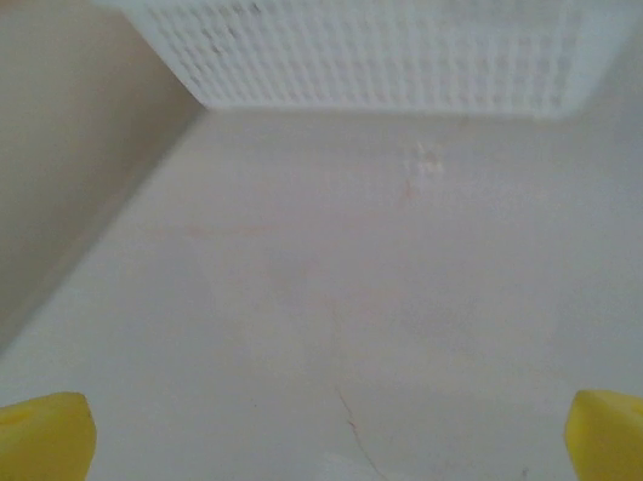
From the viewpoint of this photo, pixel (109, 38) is 36.7 centimetres away.
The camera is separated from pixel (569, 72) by 25.4 centimetres.
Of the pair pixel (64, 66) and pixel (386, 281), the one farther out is pixel (64, 66).
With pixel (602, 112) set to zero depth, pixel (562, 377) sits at -10.9 centimetres.
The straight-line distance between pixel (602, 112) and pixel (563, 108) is 4.6 centimetres.
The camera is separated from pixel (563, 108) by 27.7 centimetres.
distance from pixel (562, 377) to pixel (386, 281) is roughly 8.9 centimetres
